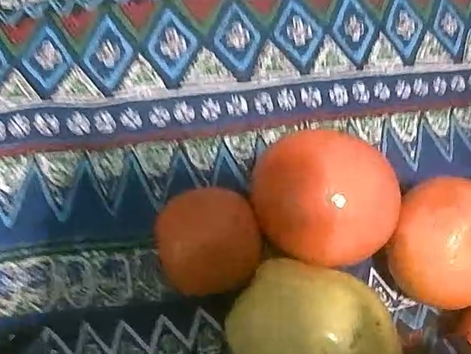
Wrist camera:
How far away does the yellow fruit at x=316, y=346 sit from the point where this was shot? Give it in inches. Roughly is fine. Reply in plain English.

It's about 6 inches away.

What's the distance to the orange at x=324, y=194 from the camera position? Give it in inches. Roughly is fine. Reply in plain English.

7 inches from the camera.

